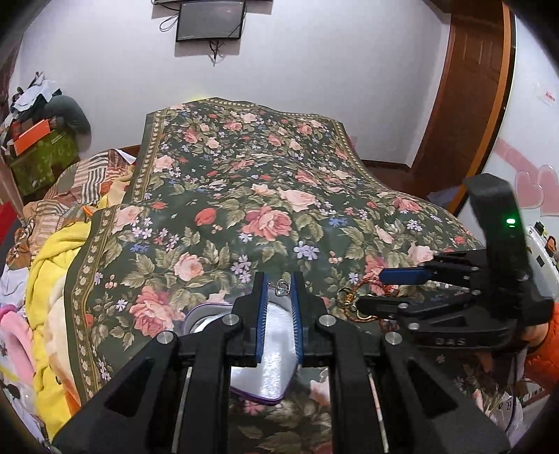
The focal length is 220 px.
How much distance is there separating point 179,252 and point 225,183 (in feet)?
0.57

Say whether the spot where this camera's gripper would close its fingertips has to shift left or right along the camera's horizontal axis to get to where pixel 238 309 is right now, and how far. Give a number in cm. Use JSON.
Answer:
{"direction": "left", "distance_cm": 1.8}

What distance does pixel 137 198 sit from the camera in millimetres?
387

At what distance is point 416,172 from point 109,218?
2.46 m

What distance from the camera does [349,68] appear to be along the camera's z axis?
1.26m

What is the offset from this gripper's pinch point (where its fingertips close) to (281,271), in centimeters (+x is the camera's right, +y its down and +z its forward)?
(0.1, 1.5, 9.7)

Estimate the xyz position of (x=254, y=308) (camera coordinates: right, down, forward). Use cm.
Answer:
(-1.1, 3.6, 8.8)

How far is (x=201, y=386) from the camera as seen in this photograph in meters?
0.05

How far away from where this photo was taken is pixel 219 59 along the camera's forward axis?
3.359 ft

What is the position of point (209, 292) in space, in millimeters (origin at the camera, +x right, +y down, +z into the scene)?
(-72, 69, 204)

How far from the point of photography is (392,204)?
0.35 metres

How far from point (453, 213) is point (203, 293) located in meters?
1.44

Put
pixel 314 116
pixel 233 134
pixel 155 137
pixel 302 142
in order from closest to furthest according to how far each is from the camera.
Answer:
pixel 155 137, pixel 233 134, pixel 302 142, pixel 314 116

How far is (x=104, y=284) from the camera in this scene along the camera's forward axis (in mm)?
178

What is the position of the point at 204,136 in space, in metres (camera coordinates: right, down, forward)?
(-0.224, -0.265, 0.572)

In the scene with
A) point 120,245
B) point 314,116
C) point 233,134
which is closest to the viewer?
point 120,245

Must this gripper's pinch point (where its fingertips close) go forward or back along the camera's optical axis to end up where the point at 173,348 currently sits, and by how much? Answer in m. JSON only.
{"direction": "back", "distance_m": 0.071}

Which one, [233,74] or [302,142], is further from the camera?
[233,74]

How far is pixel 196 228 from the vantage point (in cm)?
25.1

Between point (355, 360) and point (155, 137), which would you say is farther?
point (155, 137)

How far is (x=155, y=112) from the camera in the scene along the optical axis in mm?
509

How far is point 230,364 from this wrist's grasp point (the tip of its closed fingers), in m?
0.07

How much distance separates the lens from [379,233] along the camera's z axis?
0.914ft

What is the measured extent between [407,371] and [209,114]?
2.480 ft

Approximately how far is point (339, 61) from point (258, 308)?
5.661 ft

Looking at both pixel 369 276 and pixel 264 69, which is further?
pixel 264 69

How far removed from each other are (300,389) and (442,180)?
86.51 inches
